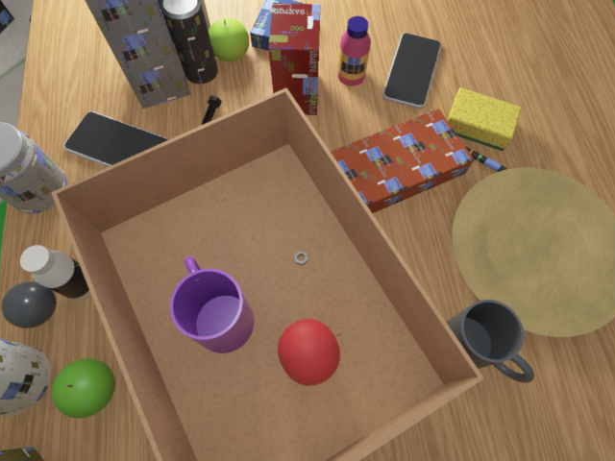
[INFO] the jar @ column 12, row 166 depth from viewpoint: 53.7 centimetres
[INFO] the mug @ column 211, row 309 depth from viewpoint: 57.0 centimetres
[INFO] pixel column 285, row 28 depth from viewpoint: 58.2 centimetres
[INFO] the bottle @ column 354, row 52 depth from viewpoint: 64.7 centimetres
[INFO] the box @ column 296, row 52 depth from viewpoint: 57.2 centimetres
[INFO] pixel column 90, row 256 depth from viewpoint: 51.0 centimetres
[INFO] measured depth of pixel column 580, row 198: 62.3 centimetres
